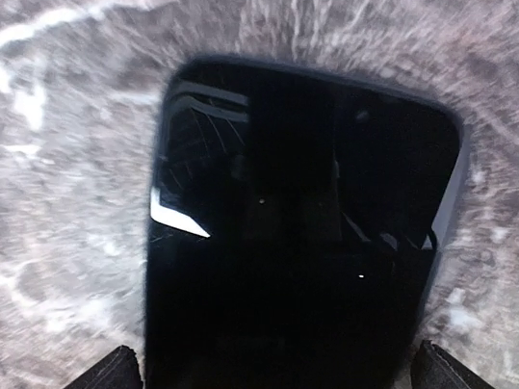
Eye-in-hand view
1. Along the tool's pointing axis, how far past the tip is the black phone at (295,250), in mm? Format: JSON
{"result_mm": 15}
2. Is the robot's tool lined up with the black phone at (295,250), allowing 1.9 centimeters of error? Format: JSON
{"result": false}
